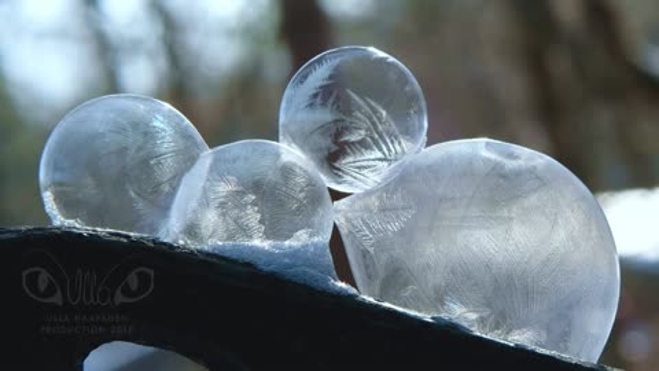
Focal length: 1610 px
Say which is physically larger, the cluster of frozen bubbles seen at (390, 220) or the translucent bubble film seen at (489, 246).
Answer: cluster of frozen bubbles
